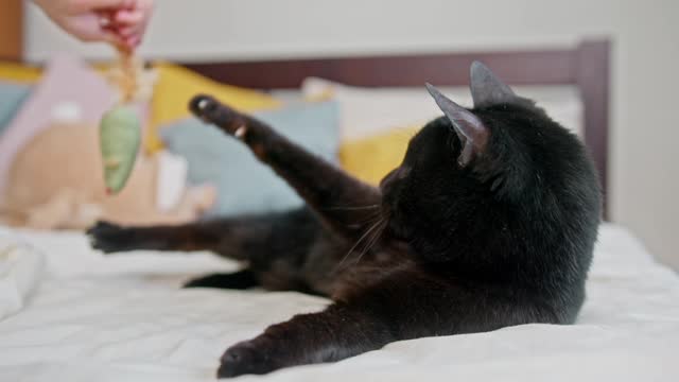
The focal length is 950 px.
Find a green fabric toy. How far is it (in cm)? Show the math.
Location: (119, 145)
Opposite edges: (115, 193), (122, 105)
Size in pixels = sqrt((122 - 115)^2 + (193 - 105)^2) = 88 px
True size ≈ 12.6 cm
Depth = focal length * true size / size in pixels = 950 * 12.6 / 88 = 136.0 cm
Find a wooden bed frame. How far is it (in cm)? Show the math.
Location: (449, 72)
Opposite edges: (188, 66), (608, 88)
Size in pixels = sqrt((608 - 188)^2 + (88 - 66)^2) = 421 px
True size ≈ 100.5 cm
Depth = focal length * true size / size in pixels = 950 * 100.5 / 421 = 226.8 cm
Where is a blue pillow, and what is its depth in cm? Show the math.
Location: (241, 161)
Opposite edges: (190, 172), (338, 134)
Size in pixels = sqrt((338 - 190)^2 + (172 - 134)^2) = 153 px
True size ≈ 33.1 cm
Depth = focal length * true size / size in pixels = 950 * 33.1 / 153 = 205.5 cm
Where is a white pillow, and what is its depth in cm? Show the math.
Location: (422, 107)
Opposite edges: (306, 97), (581, 105)
Size in pixels = sqrt((581 - 306)^2 + (105 - 97)^2) = 275 px
True size ≈ 62.2 cm
Depth = focal length * true size / size in pixels = 950 * 62.2 / 275 = 214.9 cm
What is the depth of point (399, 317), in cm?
119.6
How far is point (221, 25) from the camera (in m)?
2.48
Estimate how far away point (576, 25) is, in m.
2.30
